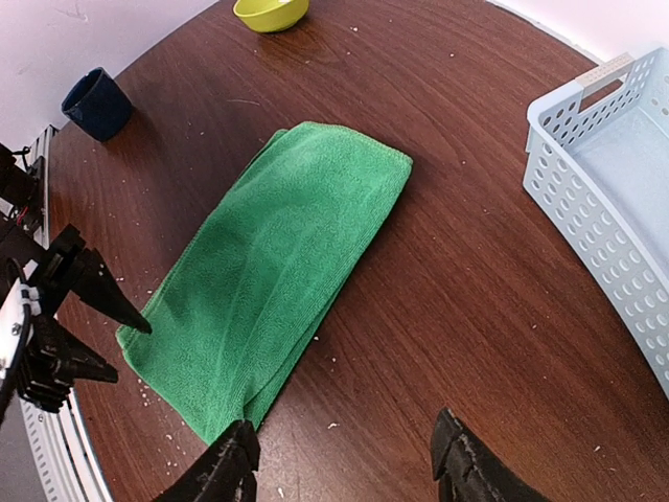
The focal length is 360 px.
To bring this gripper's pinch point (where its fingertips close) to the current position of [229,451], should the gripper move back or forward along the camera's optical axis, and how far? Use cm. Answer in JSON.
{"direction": "back", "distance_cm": 1.7}

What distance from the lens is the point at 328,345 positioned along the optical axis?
0.26 meters

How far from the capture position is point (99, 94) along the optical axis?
39.2 cm

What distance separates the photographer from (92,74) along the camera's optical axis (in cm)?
41.0

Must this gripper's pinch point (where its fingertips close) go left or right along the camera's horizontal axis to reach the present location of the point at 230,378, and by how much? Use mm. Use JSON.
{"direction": "left", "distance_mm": 84}

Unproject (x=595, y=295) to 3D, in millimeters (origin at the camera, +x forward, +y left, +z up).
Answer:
(220, -194, -35)

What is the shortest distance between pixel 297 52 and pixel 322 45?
3.4cm

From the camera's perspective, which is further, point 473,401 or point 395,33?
point 395,33

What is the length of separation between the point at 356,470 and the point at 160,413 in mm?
179

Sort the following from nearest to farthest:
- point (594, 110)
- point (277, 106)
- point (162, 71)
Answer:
point (594, 110)
point (277, 106)
point (162, 71)

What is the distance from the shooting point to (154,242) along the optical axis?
0.34 meters

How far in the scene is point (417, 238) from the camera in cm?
27.3

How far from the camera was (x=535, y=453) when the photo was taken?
19.0cm

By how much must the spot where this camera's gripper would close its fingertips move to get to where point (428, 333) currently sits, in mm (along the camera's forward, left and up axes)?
(152, -62, -6)

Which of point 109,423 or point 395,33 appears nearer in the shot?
point 109,423

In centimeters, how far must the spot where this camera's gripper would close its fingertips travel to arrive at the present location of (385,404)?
15.2

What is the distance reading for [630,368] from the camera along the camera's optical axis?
0.626 feet

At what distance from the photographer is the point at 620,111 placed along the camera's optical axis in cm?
25.2

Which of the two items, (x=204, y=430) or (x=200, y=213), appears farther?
(x=200, y=213)

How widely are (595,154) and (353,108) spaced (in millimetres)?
242

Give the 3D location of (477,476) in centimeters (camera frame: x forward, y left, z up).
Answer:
(6.2, -3.0, -4.9)

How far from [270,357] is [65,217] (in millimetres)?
406

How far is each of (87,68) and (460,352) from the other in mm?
820

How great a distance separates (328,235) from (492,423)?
0.19 metres

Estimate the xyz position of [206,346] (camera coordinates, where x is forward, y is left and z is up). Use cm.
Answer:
(26.4, 10.7, -7.8)

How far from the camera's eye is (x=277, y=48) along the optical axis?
0.42 metres

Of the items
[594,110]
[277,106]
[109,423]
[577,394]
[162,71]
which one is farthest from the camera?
[162,71]
